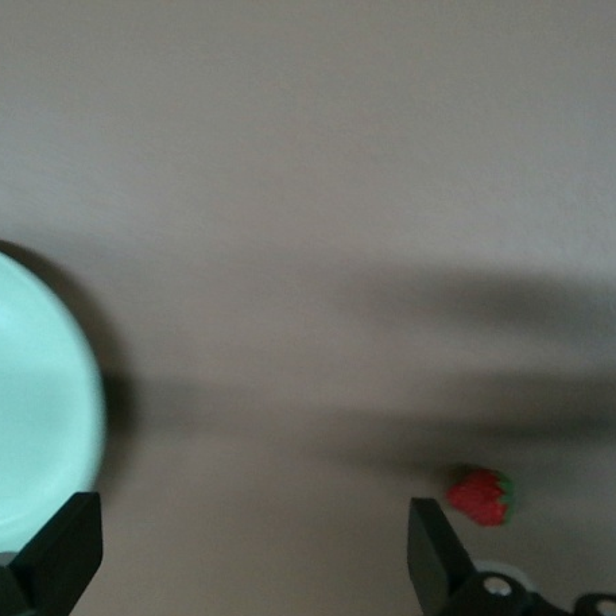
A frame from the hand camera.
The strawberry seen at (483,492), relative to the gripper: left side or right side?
Right

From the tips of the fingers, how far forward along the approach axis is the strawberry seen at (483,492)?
11.8 cm

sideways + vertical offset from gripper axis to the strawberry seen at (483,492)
Right 11.7 cm; down 3.8 cm

